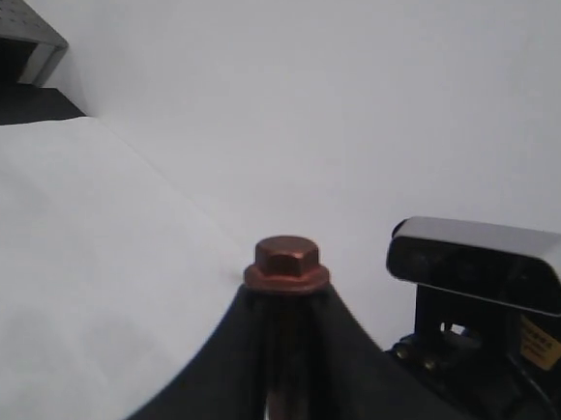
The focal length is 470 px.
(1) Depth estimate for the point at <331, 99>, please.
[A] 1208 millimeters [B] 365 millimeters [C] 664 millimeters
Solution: C
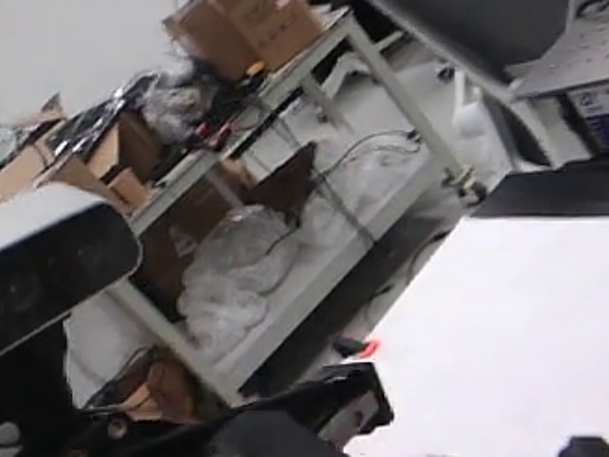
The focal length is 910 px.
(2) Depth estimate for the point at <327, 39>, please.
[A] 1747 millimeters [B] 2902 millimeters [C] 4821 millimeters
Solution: B
